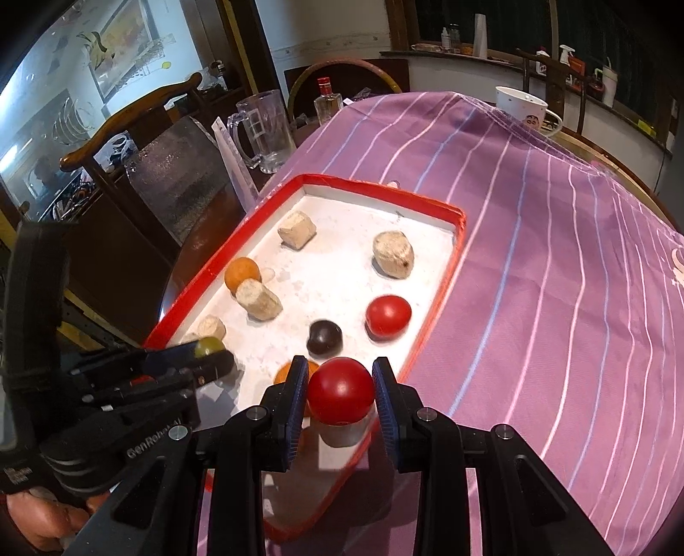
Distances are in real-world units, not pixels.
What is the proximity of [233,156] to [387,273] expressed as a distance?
24.0 cm

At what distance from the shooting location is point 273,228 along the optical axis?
11.22 inches

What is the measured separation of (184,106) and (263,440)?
129.4 centimetres

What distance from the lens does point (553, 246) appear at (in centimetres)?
20.7

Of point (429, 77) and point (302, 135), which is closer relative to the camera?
point (302, 135)

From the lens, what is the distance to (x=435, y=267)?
8.63 inches

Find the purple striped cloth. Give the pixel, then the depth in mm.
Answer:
(556, 265), 194 mm

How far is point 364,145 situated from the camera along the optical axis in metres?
0.317

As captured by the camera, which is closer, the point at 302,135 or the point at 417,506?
the point at 417,506

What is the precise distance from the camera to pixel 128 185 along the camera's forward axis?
14.83 inches

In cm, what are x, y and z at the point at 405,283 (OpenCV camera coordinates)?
(5.6, -0.9, 21.5)

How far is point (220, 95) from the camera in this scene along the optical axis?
0.912 metres

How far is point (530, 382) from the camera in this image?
14.9cm

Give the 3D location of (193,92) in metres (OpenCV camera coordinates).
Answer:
(-0.388, -0.540, 0.462)

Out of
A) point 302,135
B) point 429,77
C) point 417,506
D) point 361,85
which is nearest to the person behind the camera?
point 417,506

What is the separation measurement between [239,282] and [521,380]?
24.2 cm

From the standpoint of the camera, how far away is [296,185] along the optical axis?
0.958 ft

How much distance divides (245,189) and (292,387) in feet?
1.000
